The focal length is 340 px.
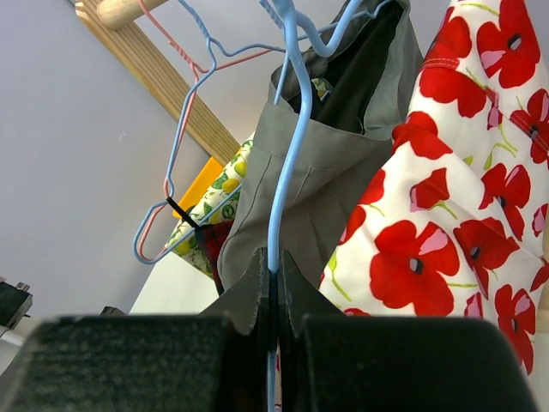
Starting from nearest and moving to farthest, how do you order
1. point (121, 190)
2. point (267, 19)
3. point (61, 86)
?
point (267, 19), point (61, 86), point (121, 190)

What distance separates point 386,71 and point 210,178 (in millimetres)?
775

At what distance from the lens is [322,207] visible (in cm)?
33.5

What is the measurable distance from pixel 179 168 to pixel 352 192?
2.801 feet

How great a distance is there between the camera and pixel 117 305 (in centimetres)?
93.9

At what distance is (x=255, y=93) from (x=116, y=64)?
390 millimetres

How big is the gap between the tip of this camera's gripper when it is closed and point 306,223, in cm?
18.2

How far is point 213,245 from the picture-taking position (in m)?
0.418

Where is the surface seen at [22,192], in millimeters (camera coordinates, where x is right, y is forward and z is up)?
(-575, 748, 38)

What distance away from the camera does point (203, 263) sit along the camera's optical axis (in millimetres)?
452

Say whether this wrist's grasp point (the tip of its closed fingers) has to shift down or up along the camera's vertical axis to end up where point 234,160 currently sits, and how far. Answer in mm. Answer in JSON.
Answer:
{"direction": "up", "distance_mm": 86}

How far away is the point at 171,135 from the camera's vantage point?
3.514 feet

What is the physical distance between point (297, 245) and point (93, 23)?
31.7 cm

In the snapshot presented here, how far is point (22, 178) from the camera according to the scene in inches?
29.40

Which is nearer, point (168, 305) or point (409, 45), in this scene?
point (409, 45)

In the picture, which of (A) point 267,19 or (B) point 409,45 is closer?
(B) point 409,45

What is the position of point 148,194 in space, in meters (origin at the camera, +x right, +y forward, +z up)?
(-0.390, 1.011, 0.046)

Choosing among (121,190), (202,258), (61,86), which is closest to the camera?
(202,258)

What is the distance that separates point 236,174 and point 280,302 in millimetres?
361

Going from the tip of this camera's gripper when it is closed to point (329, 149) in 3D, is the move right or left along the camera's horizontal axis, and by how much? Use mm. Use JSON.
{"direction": "right", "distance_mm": 44}

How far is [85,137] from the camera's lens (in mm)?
855

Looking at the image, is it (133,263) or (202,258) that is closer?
(202,258)

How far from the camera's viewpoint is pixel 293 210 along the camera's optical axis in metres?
0.315

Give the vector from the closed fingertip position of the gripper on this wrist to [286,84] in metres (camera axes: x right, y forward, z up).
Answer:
(0.009, 0.166, 0.137)

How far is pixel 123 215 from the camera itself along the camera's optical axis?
94.8 centimetres

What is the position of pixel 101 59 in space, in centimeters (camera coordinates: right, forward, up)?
(-46.8, 88.2, 39.8)

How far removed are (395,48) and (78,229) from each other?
83.2cm
